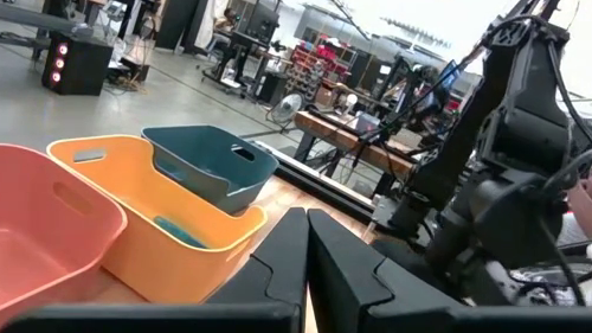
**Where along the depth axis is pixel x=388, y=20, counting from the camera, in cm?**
480 centimetres

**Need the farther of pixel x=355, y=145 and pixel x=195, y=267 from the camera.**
Pixel x=355, y=145

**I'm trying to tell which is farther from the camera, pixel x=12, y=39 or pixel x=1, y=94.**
Pixel x=12, y=39

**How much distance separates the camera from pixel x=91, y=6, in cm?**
330 centimetres

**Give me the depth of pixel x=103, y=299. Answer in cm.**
31 centimetres

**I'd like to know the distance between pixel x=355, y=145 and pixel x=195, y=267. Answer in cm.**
162 centimetres

